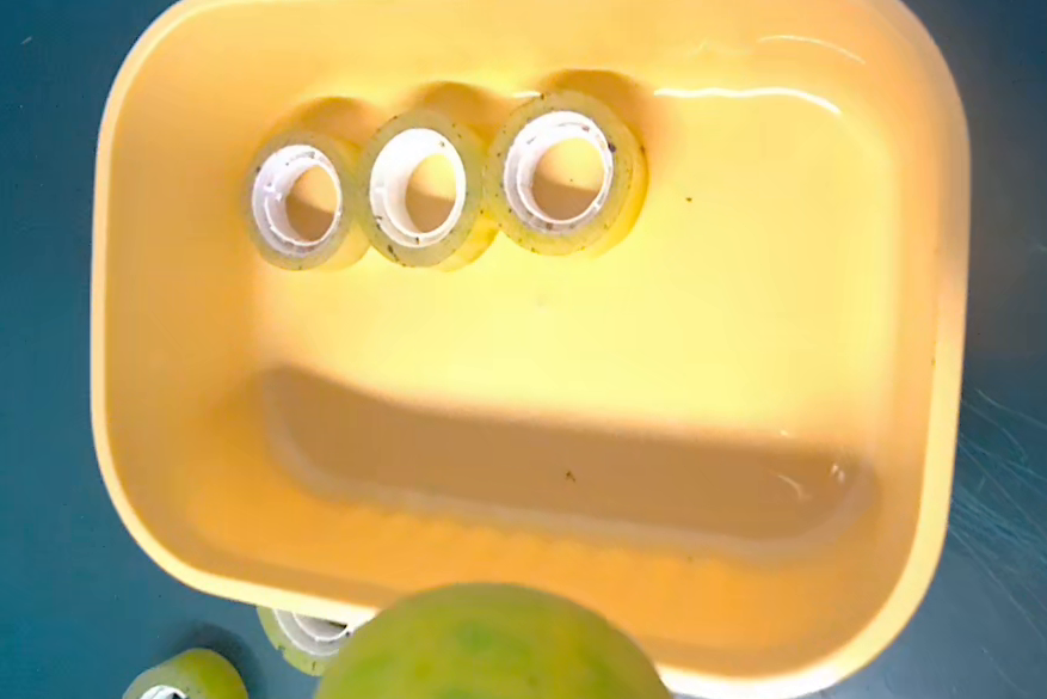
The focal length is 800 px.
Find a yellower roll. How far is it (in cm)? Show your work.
Pixel: (308, 233)
Endpoints: (246, 205), (350, 195)
Size in pixels = sqrt((350 - 246)^2 + (205 - 195)^2) = 104 px
Physical size: about 3.4 cm
Depth = focal length * physical size / size in pixels = 800 * 3.4 / 104 = 26.2 cm
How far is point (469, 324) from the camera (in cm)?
27.6
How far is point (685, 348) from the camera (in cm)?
25.3
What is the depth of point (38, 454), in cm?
34.2
